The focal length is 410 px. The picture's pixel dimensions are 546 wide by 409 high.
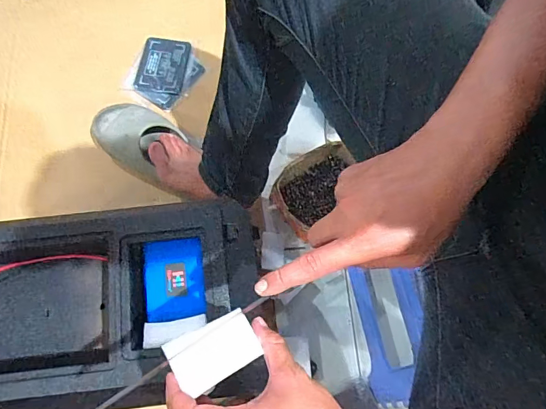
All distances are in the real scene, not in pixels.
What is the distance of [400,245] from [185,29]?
943 millimetres

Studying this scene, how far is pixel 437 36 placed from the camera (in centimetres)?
43.1

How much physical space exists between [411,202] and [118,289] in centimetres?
34.0

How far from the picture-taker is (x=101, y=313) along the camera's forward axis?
20.88 inches

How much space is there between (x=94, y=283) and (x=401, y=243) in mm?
418

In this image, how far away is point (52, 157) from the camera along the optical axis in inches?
32.22

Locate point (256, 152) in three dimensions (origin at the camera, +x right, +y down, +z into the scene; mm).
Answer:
(-27, -84, 669)

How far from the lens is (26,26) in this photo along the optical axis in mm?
906

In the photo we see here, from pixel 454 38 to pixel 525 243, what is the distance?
0.700 feet

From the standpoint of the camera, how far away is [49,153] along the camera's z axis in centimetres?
82.5

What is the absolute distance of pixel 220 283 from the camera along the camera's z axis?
47.4 cm

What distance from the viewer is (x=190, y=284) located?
1.631 feet

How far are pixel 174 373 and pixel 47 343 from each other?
0.288m

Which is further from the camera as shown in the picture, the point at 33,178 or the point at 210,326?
the point at 33,178

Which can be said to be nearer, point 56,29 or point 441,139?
point 441,139

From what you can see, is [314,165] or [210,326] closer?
[210,326]

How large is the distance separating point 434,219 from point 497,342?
150 mm

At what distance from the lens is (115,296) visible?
0.465m

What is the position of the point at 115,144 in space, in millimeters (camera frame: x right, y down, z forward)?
(-315, -121, 803)

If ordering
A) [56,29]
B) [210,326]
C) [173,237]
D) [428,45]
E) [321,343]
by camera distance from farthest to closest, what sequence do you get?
[56,29] → [321,343] → [173,237] → [428,45] → [210,326]

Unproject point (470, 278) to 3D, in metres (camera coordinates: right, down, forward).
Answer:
(0.176, 0.066, 0.382)

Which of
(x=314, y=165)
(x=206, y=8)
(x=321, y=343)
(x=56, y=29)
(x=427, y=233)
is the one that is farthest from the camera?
(x=206, y=8)

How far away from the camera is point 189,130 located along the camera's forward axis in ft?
2.790
